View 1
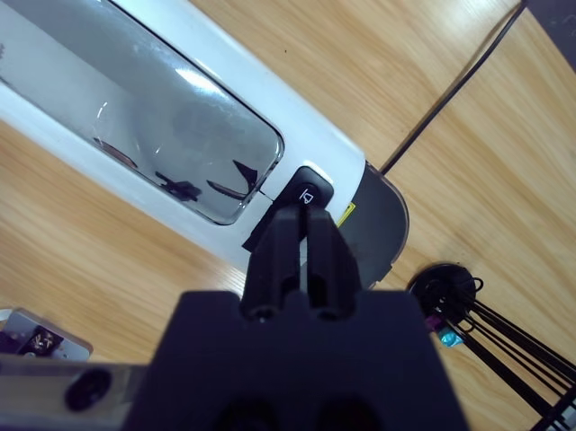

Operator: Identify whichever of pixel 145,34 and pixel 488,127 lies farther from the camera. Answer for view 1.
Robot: pixel 488,127
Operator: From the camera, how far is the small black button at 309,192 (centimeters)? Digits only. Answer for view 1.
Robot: 11.9
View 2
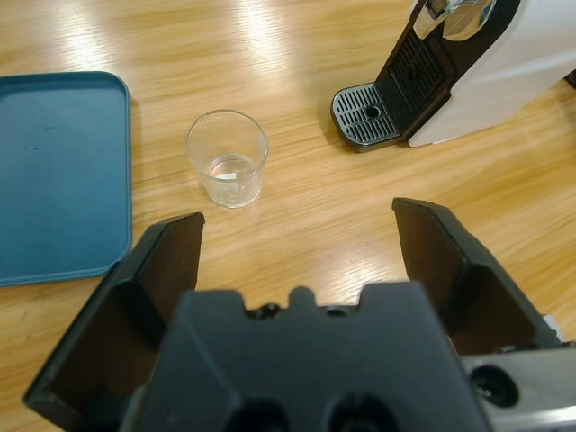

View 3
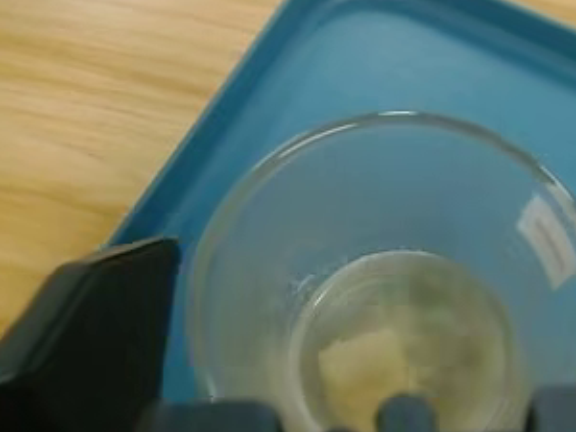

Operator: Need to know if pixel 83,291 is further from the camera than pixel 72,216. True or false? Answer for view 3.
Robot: False
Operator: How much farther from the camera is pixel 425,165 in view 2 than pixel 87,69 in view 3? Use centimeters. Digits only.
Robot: 13.6
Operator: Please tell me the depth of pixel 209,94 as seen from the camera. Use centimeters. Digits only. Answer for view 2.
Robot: 33.8
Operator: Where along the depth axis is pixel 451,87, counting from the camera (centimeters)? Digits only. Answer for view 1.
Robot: 33.2
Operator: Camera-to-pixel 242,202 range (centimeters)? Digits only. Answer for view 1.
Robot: 11.8
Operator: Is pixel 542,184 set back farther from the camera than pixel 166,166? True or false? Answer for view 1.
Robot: True
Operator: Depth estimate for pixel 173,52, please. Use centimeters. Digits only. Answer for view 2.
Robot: 34.3
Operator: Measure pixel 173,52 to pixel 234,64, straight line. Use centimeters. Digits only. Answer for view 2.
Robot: 7.8
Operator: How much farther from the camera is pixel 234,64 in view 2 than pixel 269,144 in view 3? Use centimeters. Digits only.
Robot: 14.7
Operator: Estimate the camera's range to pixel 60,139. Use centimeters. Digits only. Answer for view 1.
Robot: 11.0
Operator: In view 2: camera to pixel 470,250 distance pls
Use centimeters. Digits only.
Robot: 7.9
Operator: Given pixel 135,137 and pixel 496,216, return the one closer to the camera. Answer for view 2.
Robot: pixel 135,137
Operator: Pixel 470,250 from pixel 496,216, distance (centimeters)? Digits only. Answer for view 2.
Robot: 37.1
